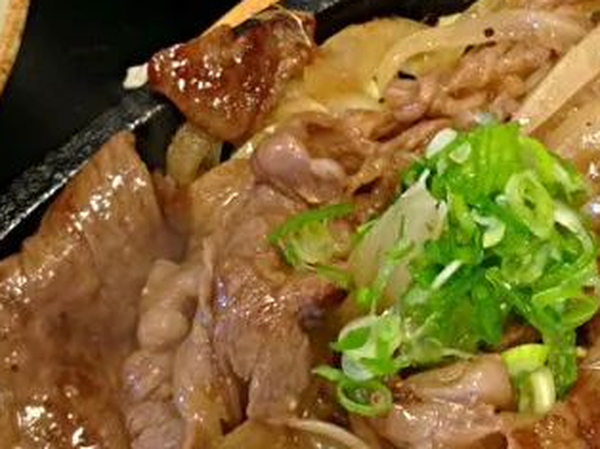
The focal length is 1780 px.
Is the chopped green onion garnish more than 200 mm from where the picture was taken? yes
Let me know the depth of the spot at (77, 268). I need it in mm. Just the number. 287
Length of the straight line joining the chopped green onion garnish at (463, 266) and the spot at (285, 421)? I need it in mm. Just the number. 38
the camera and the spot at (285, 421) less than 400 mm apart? yes
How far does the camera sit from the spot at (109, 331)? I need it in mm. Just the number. 295
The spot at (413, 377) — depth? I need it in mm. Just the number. 284
